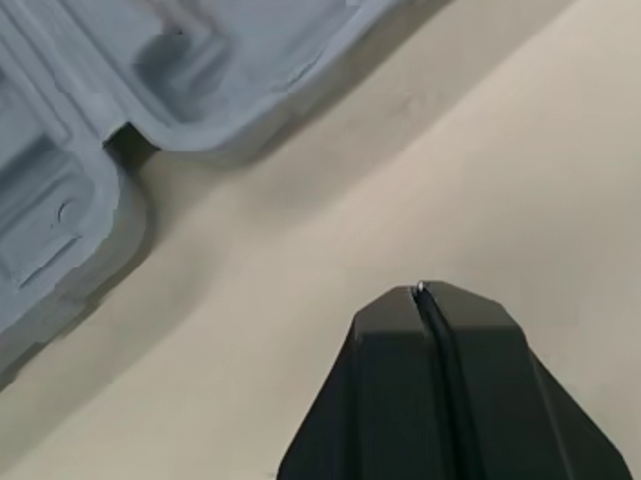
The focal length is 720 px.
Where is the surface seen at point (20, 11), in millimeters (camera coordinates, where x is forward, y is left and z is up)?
(174, 71, 55)

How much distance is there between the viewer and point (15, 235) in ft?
0.55

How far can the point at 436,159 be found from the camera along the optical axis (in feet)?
0.51

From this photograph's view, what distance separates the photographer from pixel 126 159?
17.2 cm

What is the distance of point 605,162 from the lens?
0.483 feet

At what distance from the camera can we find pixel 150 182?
0.17 meters

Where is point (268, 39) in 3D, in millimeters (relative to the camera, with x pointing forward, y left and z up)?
(166, 12, 46)

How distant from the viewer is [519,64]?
0.16 m

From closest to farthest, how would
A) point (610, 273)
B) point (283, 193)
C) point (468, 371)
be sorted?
point (468, 371) < point (610, 273) < point (283, 193)

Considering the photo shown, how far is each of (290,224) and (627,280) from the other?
0.07m

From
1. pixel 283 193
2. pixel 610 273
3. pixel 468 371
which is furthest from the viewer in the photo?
pixel 283 193

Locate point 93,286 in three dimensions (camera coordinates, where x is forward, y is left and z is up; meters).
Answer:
(0.158, 0.049, -0.010)

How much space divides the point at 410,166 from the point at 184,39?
6.1 centimetres

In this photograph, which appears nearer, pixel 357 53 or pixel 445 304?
pixel 445 304

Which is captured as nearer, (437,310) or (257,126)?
(437,310)

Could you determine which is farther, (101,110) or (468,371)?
(101,110)

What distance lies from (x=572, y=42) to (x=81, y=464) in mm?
141

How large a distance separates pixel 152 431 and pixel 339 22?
3.74 inches

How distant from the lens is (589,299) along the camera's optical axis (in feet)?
0.47

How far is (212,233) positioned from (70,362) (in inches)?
1.72

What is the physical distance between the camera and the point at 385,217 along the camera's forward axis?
156 mm

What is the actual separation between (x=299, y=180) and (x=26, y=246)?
0.06 metres

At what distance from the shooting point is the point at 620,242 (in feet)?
0.47
